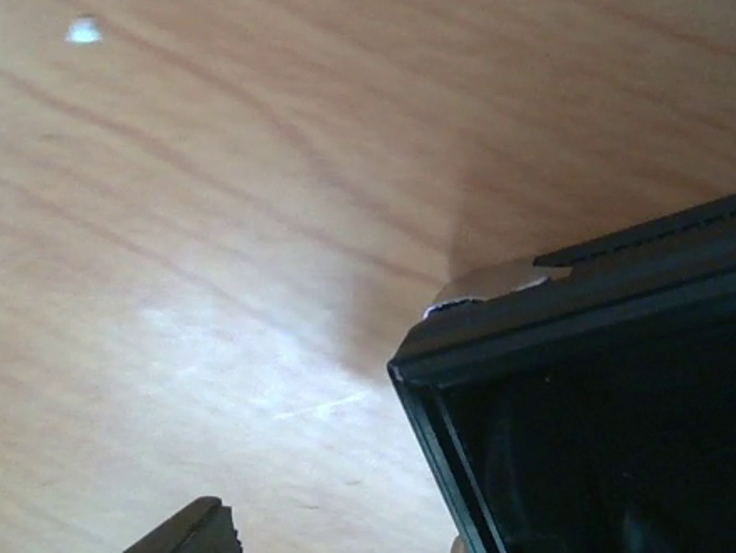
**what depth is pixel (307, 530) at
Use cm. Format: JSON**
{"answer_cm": 13.3}

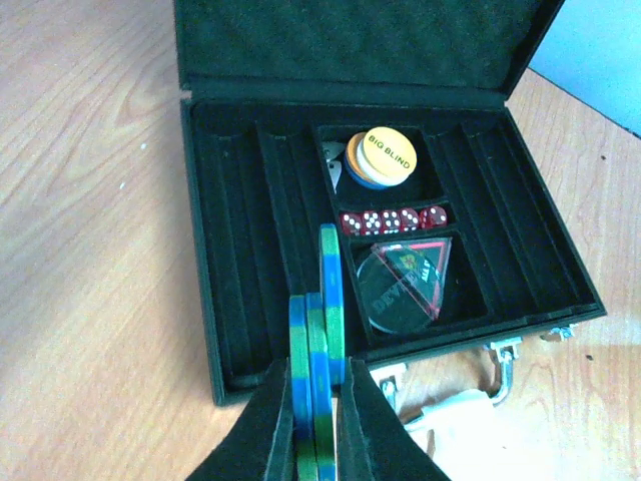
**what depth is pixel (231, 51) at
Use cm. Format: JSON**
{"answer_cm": 26.8}

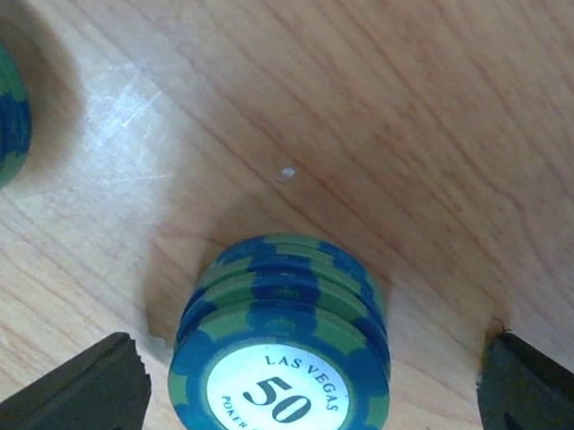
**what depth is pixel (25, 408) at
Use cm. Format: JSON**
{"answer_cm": 6.4}

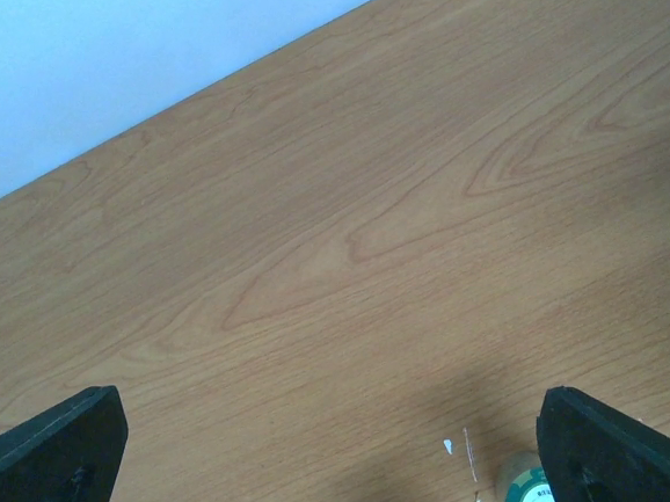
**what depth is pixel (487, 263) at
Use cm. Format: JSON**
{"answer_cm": 30.1}

